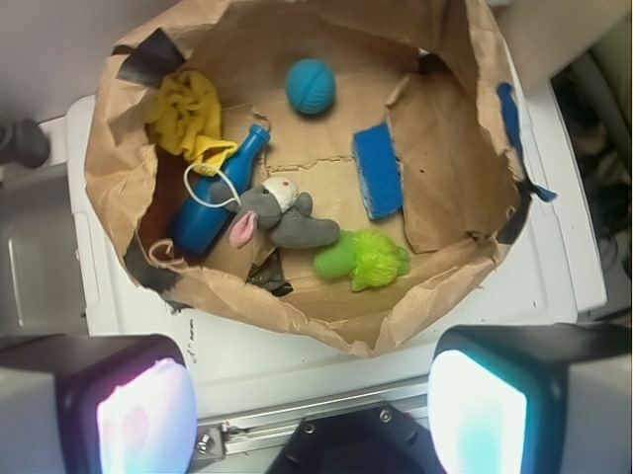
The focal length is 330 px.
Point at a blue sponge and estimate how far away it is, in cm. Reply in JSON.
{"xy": [374, 155], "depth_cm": 24.5}
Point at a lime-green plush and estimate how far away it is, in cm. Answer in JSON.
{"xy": [366, 256], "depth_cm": 22.7}
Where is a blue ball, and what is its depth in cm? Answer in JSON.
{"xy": [311, 86], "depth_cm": 23.8}
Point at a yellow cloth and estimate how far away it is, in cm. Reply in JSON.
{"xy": [183, 118], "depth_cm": 23.2}
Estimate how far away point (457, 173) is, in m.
0.263
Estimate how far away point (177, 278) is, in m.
0.142
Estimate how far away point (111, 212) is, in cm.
15.4
